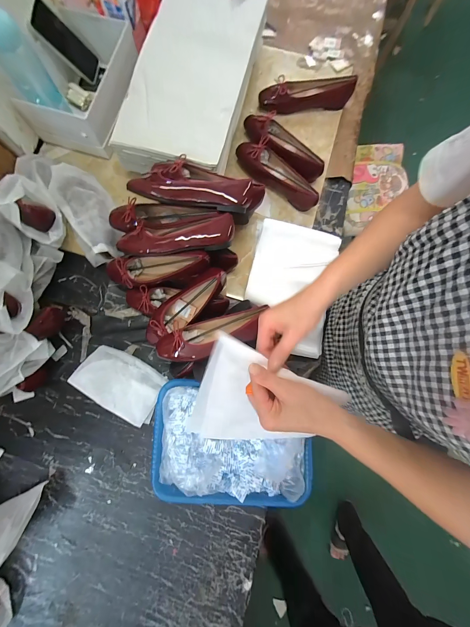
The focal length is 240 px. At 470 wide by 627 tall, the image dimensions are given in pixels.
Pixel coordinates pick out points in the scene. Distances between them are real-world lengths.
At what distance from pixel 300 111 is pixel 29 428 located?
1.119m

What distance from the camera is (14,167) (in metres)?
0.624

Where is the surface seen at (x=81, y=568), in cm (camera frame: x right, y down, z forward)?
(-34.4, 56.8, 53.7)

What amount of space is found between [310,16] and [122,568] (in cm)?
161.3

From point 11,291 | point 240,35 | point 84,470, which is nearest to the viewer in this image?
point 11,291

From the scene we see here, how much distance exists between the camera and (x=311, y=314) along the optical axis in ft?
1.075

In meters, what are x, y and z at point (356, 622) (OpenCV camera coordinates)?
(0.562, 1.436, 1.172)

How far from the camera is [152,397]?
593 millimetres

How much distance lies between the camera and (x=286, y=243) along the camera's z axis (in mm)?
629

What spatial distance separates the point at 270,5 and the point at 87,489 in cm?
144.5

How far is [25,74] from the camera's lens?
0.515 m

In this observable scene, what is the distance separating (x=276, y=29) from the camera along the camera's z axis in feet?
2.471

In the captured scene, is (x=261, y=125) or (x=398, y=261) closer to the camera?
(x=398, y=261)

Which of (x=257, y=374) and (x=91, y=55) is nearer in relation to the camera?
(x=257, y=374)

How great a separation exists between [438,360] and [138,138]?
69.4cm

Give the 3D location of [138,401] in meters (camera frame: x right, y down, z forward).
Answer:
(-0.235, 0.211, 0.582)

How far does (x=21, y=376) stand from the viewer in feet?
1.717

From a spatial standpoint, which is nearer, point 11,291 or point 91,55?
point 11,291

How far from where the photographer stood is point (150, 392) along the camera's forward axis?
593 mm

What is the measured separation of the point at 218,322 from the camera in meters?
0.538

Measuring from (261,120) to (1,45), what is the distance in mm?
560

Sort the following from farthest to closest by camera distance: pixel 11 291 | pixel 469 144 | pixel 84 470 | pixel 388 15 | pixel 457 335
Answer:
pixel 388 15, pixel 84 470, pixel 11 291, pixel 469 144, pixel 457 335

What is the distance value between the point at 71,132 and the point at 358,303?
2.600 feet
